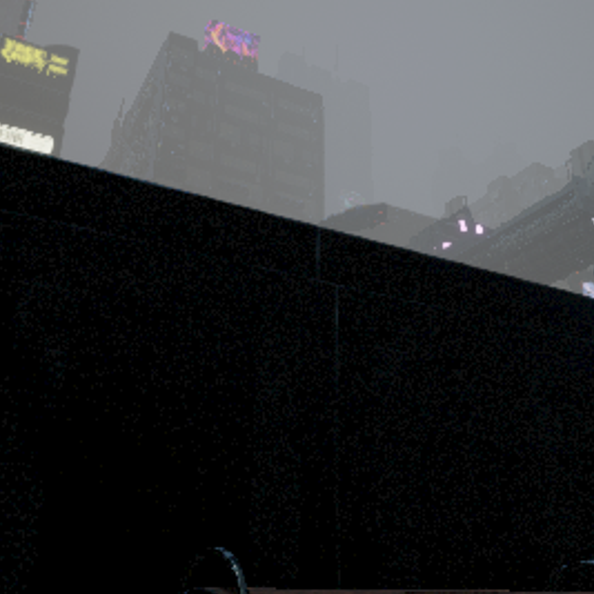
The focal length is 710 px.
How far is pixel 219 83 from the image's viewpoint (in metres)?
71.2

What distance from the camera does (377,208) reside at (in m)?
45.6

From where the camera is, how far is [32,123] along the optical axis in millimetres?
59663

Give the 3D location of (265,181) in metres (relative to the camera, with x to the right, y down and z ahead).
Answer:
(-2.99, -11.75, 69.83)

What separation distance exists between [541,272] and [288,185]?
37.6 metres

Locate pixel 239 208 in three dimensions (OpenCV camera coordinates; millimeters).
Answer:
(-258, -419, 3219)

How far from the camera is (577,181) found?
110 feet

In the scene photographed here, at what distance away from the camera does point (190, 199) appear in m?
3.11

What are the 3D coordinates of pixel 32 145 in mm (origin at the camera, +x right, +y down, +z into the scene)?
(-21804, -12787, 58745)

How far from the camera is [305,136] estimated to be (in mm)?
74228

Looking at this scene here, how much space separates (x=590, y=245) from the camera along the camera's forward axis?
34.4m

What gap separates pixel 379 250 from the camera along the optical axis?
11.6 feet

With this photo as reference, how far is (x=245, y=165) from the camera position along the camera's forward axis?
231 ft
